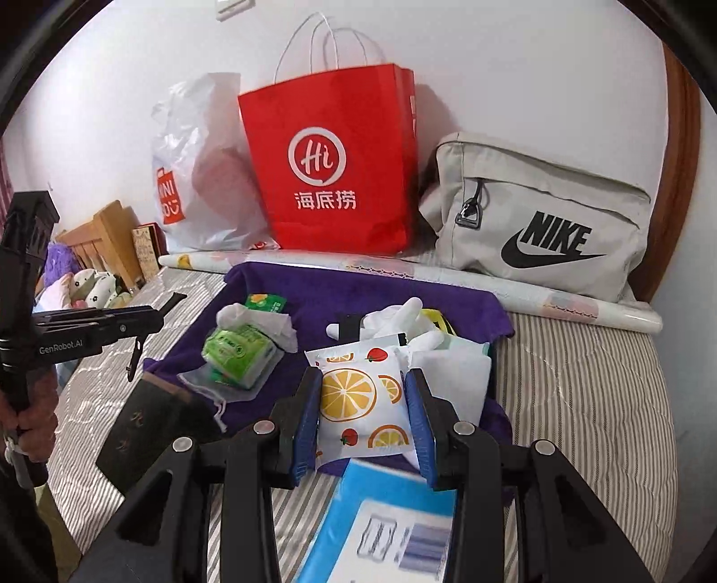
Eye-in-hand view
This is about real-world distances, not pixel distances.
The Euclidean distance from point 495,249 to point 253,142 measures 14.3 inches.
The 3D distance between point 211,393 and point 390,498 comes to 7.1 inches.
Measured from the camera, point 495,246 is 11.8 inches away.
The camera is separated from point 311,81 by 9.9 inches.
